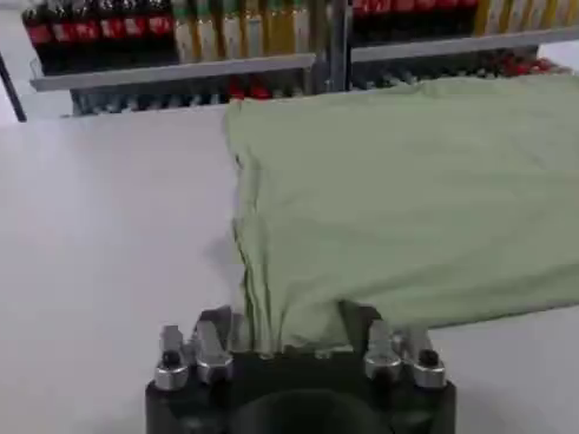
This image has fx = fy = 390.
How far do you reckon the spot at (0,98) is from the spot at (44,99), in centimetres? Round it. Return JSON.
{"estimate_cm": 38}

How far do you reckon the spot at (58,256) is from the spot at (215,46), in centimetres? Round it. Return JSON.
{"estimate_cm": 106}

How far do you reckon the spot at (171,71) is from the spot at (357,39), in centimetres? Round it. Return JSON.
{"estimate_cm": 58}

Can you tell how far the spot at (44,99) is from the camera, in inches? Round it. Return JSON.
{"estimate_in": 61}

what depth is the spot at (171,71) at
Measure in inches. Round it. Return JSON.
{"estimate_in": 46}

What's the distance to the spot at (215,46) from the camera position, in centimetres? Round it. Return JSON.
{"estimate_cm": 119}

